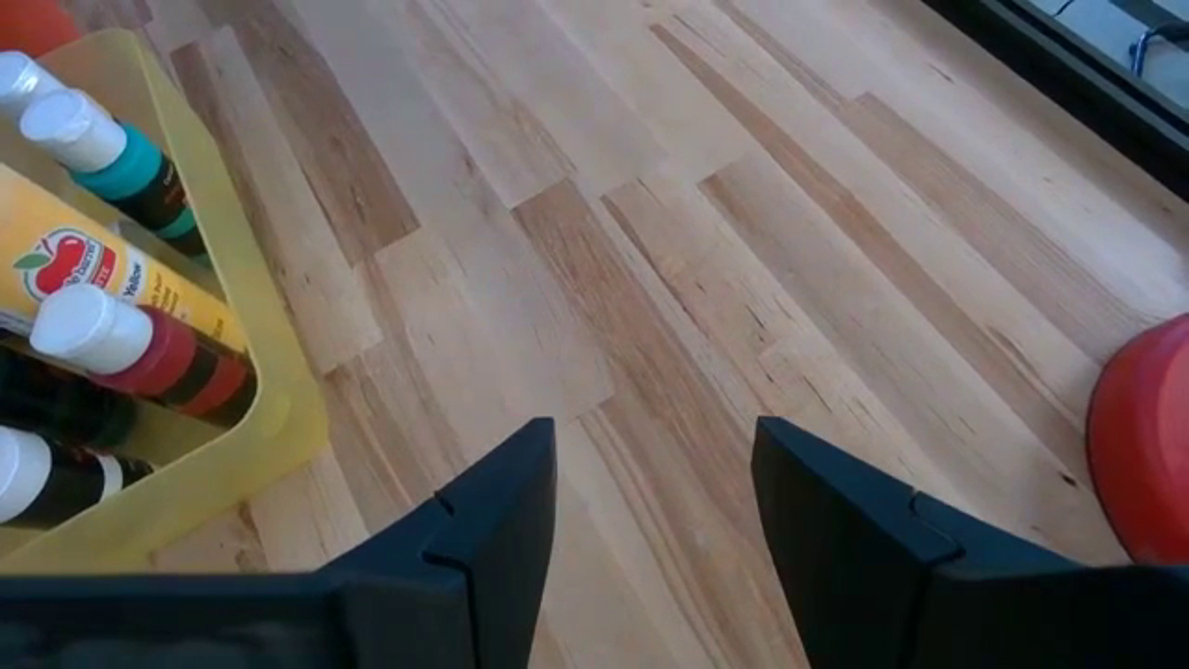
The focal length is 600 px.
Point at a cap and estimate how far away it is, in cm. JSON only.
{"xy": [93, 331], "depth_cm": 20.1}
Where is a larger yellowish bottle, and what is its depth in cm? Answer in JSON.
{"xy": [60, 249], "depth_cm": 20.8}
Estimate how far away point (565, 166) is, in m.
0.331
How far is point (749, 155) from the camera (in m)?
0.322
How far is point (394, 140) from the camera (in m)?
0.350
